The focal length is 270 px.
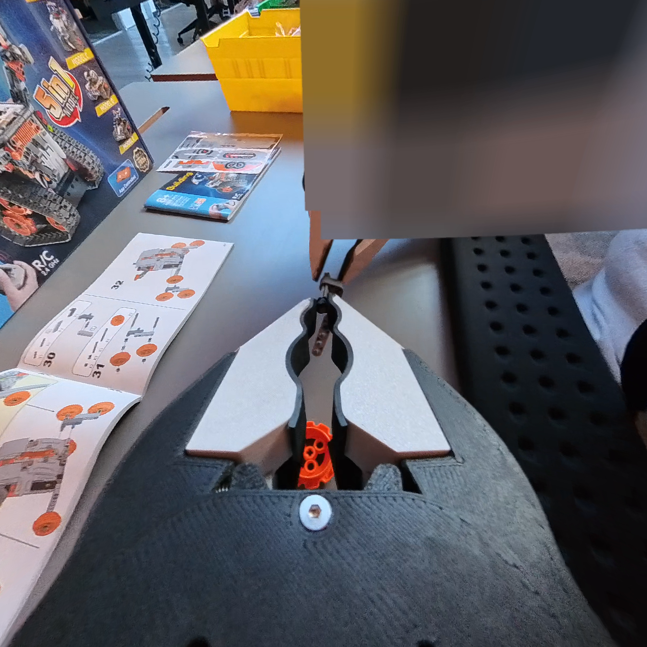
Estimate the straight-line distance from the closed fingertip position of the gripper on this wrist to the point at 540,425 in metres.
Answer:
0.159

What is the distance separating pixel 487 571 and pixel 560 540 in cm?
15.5

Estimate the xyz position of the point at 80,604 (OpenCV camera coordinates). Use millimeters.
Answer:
(-36, 42, 41)

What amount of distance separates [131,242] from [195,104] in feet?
1.399

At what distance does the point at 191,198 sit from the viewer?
360 mm

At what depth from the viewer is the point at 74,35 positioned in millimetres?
292

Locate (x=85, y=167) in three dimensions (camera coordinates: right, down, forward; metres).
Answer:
(-0.278, -0.183, 0.318)

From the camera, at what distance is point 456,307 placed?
0.235 m

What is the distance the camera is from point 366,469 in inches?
2.85

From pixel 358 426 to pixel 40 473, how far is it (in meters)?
0.236

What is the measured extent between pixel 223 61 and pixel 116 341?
0.512 m

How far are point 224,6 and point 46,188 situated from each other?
19.853 ft

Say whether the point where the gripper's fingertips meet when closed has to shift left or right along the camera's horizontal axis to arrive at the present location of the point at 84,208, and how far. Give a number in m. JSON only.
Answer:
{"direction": "left", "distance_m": 0.284}

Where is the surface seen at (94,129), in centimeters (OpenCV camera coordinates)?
(-27.2, -23.1, 32.3)

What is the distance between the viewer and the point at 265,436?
6.8cm

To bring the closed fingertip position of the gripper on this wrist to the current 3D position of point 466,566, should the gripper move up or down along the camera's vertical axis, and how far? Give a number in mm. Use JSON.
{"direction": "down", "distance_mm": 53}

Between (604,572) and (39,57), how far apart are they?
1.890 feet

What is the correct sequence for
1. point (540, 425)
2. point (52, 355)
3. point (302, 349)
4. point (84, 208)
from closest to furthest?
point (302, 349)
point (540, 425)
point (52, 355)
point (84, 208)

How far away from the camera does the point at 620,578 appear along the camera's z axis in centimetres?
13.1

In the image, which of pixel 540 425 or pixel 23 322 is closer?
pixel 540 425

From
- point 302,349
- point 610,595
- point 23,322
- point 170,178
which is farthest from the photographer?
point 170,178

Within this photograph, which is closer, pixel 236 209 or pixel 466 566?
pixel 466 566

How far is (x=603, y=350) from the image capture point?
0.664ft

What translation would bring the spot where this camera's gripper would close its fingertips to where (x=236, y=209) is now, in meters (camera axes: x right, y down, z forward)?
(-0.111, -0.132, 0.196)

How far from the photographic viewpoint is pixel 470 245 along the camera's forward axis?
0.262m

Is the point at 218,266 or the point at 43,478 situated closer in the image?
the point at 43,478

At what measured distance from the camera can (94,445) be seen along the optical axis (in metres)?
0.184
